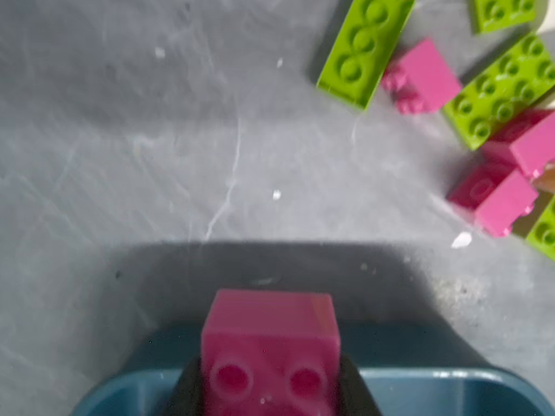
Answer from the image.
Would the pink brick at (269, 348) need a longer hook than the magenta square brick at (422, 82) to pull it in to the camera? No
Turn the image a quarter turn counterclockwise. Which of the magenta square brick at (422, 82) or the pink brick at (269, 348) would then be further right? The pink brick
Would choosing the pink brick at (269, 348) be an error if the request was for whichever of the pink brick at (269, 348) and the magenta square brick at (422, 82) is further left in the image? No
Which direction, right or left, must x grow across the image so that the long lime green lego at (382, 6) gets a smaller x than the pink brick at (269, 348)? Left
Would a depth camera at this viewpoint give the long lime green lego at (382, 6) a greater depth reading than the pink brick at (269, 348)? Yes
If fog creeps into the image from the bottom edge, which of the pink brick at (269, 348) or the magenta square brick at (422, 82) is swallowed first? The pink brick
